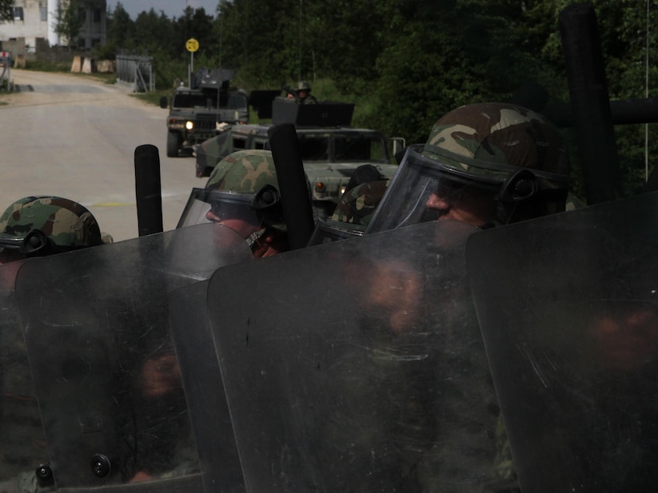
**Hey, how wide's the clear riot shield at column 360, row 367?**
51 cm

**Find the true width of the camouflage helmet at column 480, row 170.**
22 cm

